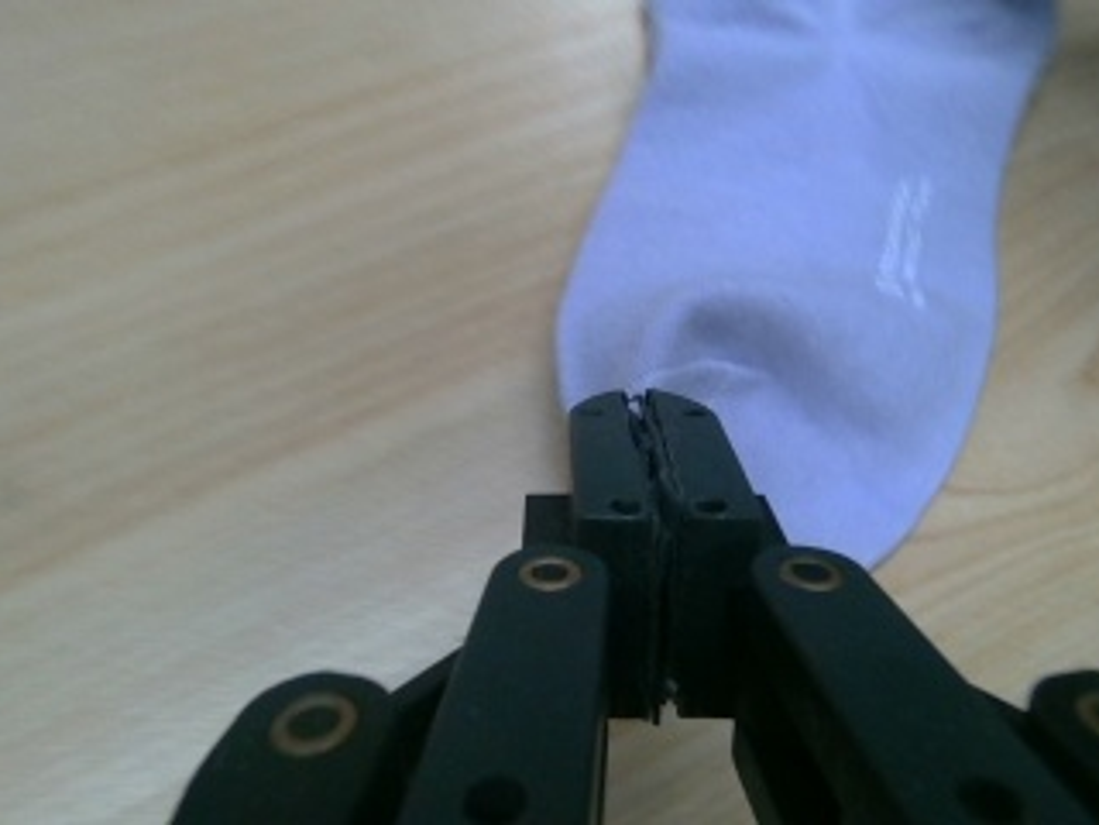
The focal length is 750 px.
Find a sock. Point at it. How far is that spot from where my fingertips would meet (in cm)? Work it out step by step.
Where the fingertips would meet: pixel (623, 462), depth ~ 11.4 cm
Sock: pixel (781, 293), depth ~ 13.1 cm
Forward = object depth - fingertip depth = 13.1 - 11.4 = 1.7 cm
Right of the fingertips ~ 2.9 cm
Down from the fingertips ~ -2.8 cm
Distance = sqrt(forward**2 + right**2 + down**2) = sqrt(1.7**2 + 2.9**2 + (-2.8)**2) = 4.4 cm
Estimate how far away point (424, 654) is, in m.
0.12
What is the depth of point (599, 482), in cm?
8.2
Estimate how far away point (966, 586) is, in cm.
12.4
